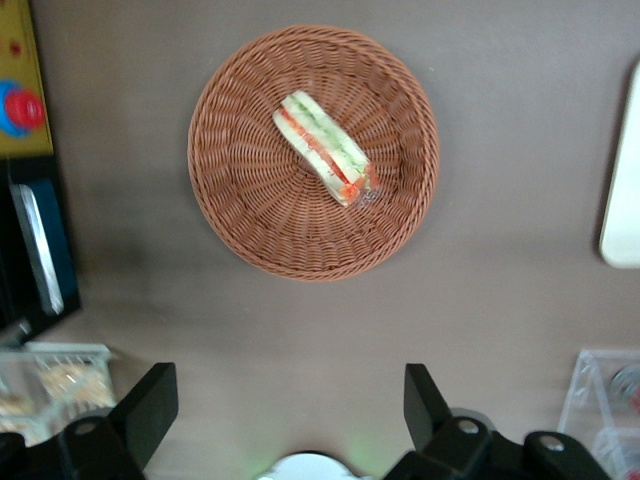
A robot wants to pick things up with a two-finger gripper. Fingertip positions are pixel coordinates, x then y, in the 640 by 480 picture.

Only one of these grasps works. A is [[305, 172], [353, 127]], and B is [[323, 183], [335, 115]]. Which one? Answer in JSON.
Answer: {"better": "A", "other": "slips"}

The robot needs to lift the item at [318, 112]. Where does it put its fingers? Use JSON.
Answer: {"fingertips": [[304, 173], [354, 126]]}

